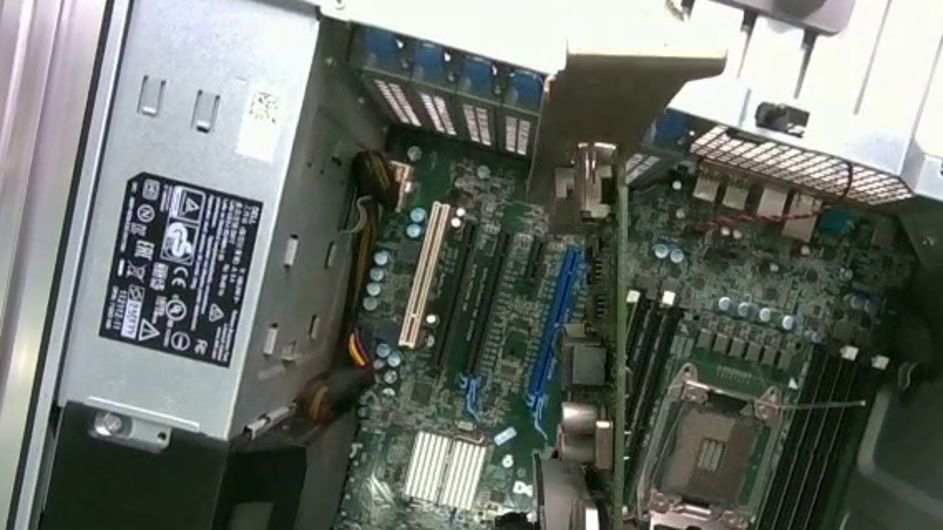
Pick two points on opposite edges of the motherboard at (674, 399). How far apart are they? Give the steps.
Actual size ≈ 31.1 cm
Endpoints: (354, 358), (861, 424)
Size in pixels = √((861 - 354)² + (424 - 358)²) = 511 px
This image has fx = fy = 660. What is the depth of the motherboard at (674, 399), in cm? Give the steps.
Depth = focal length · actual size / size in pixels = 660 · 31.1 / 511 = 40.2 cm
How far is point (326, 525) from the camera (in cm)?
36.2
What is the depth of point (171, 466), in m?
0.252
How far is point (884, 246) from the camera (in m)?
0.375
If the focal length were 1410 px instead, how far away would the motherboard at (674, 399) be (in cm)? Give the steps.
Depth = focal length · actual size / size in pixels = 1410 · 31.1 / 511 = 85.8 cm
